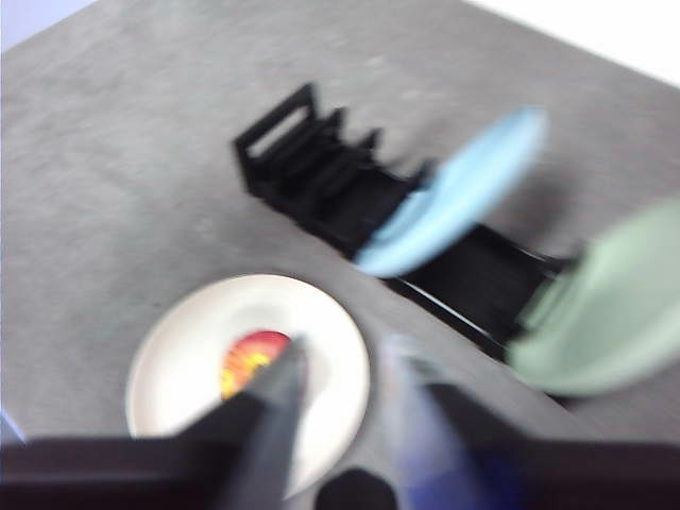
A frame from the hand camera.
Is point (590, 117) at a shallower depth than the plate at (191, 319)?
No.
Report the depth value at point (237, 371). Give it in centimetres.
~37.0 cm.
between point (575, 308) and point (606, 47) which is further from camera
Point (606, 47).
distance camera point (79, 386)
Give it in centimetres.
~43.4 cm.
